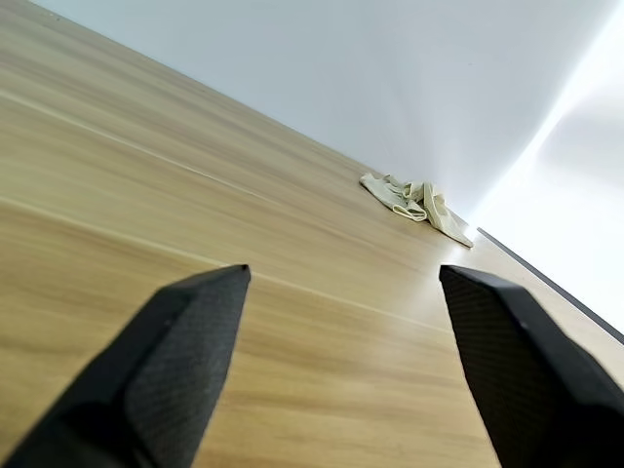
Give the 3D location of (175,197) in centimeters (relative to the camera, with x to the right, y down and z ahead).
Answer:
(-10.3, -3.9, 21.5)

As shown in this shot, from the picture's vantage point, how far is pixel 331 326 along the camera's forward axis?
0.589ft

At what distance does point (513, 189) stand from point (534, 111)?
7.91 inches

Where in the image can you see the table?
[147, 175]

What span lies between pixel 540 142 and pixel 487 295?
96.9 centimetres

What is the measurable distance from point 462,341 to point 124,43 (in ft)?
2.307

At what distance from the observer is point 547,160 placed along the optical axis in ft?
2.571

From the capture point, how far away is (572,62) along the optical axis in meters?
0.730

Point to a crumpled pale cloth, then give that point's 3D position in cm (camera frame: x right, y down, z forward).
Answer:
(414,204), at (18.8, -9.1, 57.4)

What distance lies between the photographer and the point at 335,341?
170 mm

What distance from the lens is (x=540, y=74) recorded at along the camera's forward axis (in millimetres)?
728

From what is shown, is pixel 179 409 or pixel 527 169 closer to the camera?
pixel 179 409

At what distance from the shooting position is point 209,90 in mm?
559

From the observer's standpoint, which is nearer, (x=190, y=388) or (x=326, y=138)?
(x=190, y=388)

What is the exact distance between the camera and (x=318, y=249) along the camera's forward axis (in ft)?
0.850

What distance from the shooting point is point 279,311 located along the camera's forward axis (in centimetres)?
16.9

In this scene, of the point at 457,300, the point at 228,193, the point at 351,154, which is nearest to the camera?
the point at 457,300

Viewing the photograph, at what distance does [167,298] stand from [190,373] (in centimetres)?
1.7

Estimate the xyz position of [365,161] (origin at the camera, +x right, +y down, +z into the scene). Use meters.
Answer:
(0.117, -0.221, 0.728)
